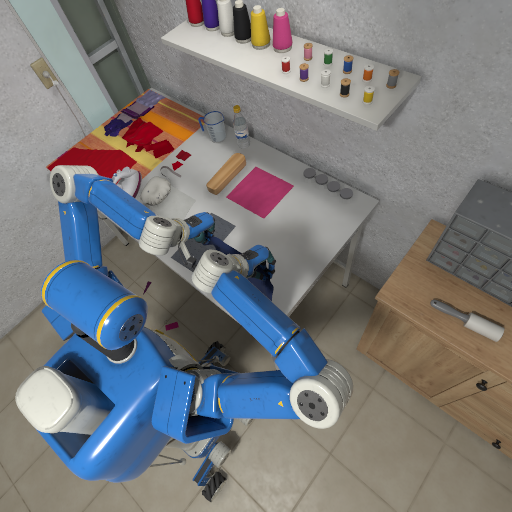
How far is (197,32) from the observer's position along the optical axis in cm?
128.6

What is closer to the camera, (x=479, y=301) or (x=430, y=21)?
(x=430, y=21)

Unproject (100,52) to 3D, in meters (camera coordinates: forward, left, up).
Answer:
(1.905, 0.846, 1.108)

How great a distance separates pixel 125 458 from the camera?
0.820 m

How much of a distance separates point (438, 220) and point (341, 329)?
884 millimetres

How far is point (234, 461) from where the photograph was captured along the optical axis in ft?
5.786

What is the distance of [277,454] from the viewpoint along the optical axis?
175.5cm

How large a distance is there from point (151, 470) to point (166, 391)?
1324mm

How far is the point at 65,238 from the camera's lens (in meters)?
0.940

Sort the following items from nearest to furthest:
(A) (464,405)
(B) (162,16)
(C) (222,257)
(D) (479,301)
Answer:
(C) (222,257) → (D) (479,301) → (A) (464,405) → (B) (162,16)

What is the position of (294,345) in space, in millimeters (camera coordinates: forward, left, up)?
(632, -70, -162)

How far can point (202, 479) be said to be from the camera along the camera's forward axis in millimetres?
1542

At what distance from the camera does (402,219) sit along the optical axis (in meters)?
1.518

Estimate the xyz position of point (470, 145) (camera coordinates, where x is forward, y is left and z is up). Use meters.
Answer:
(1.069, -0.655, 0.337)

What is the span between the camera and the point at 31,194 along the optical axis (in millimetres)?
1941

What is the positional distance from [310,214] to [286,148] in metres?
0.421

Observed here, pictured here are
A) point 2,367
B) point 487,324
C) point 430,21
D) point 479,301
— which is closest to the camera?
point 430,21

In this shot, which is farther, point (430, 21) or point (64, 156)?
point (64, 156)

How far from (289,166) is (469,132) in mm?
758

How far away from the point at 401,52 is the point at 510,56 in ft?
0.899

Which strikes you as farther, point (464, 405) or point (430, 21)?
point (464, 405)

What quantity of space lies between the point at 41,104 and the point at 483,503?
2.798 metres

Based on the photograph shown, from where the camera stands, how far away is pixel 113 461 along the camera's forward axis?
0.781 meters
